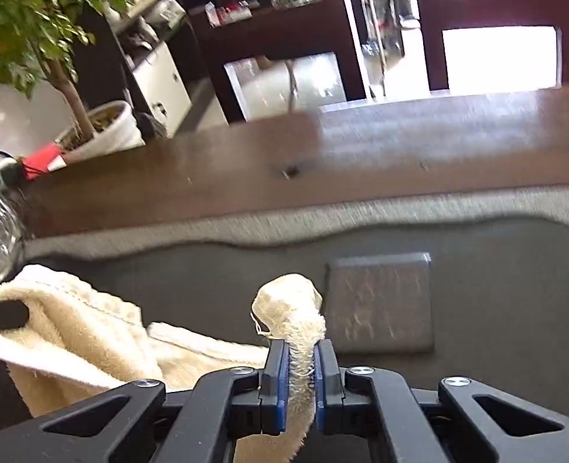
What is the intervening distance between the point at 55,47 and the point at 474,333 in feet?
4.393

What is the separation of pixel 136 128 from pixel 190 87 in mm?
834

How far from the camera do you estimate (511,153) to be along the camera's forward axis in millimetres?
407

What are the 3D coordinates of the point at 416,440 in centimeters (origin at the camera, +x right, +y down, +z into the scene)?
(2.1, 3.4, 6.3)

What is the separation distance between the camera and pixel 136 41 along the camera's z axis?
1663 mm

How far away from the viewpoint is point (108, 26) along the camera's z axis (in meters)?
1.408

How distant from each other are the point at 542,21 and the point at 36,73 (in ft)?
4.536

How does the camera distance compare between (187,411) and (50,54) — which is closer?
(187,411)

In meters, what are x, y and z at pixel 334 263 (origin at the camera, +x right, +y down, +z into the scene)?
(0.044, 0.027, 0.378)

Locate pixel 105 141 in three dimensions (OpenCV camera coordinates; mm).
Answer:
(-585, -293, 1322)

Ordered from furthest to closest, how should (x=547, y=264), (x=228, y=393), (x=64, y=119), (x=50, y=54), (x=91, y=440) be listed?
1. (x=64, y=119)
2. (x=50, y=54)
3. (x=547, y=264)
4. (x=228, y=393)
5. (x=91, y=440)

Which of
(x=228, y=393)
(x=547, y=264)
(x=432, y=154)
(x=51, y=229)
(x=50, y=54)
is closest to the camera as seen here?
(x=228, y=393)

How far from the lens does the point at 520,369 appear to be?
256mm

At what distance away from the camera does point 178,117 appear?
75.86 inches

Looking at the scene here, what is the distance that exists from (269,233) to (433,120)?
0.785ft

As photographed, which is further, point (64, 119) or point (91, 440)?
point (64, 119)

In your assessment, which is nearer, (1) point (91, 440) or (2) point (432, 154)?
(1) point (91, 440)

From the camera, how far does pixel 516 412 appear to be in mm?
70

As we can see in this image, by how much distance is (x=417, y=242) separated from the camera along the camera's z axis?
366 millimetres

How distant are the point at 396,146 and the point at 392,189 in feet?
0.242

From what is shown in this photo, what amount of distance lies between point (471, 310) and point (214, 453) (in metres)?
0.286

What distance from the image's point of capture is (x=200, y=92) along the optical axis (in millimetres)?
2220

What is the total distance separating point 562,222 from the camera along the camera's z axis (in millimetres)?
328
